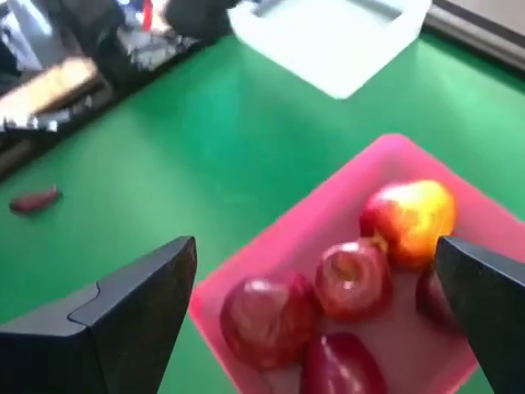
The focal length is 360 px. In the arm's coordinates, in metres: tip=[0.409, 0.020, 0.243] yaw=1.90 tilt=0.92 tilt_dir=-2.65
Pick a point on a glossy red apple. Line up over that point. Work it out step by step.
Glossy red apple: at (340, 367)
Where the gripper would land: (361, 350)
Error right in the picture ≈ -0.016 m
Error up in the picture ≈ -0.013 m
Picture right, in the arm's axes = (cos(yaw), sin(yaw)) = (cos(1.90), sin(1.90)) = (-0.323, 0.946)
Picture up, in the arm's axes = (-sin(yaw), cos(yaw)) = (-0.946, -0.323)
Move = error right × picture right + error up × picture up = -0.016 × (-0.323, 0.946) + (-0.013) × (-0.946, -0.323) = (0.017, -0.011) m
Target = tip + move = (0.409, 0.020) + (0.017, -0.011) = (0.426, 0.009) m
Length of the move = √(0.017² + (-0.011)²) = 0.02025 m
Already lined up (within 0.02 m)? 0.02025 ≥ 0.02, so no
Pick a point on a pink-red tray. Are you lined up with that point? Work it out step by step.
Pink-red tray: at (426, 359)
Where the gripper would land: (361, 350)
Error right in the picture ≈ 0.053 m
Error up in the picture ≈ -0.003 m
Picture right, in the arm's axes = (cos(yaw), sin(yaw)) = (cos(1.90), sin(1.90)) = (-0.323, 0.946)
Picture up, in the arm's axes = (-sin(yaw), cos(yaw)) = (-0.946, -0.323)
Move = error right × picture right + error up × picture up = 0.053 × (-0.323, 0.946) + (-0.003) × (-0.946, -0.323) = (-0.014, 0.051) m
Target = tip + move = (0.409, 0.020) + (-0.014, 0.051) = (0.395, 0.071) m
Length of the move = √((-0.014)² + 0.051²) = 0.053 m
Lined up (within 0.02 m)? 0.053 ≥ 0.02, so no
